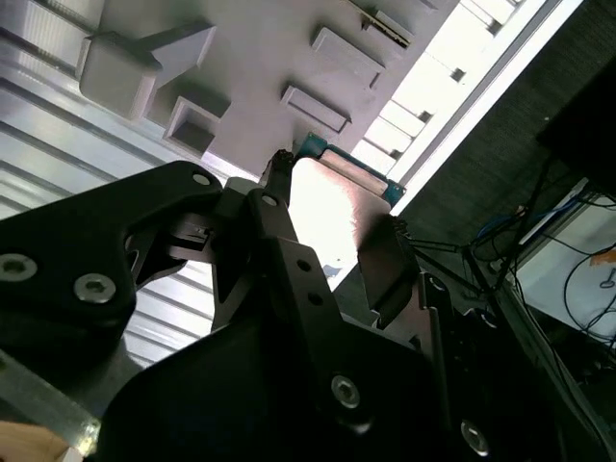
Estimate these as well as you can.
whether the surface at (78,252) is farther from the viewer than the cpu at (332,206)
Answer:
no
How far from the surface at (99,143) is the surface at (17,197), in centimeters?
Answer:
~11.4 cm
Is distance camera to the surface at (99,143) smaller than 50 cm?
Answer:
yes
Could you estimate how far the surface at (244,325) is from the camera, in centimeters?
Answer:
~7.6 cm
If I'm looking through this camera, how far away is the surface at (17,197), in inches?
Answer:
~14.7 in
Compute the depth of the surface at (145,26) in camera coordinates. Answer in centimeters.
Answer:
~28.3 cm
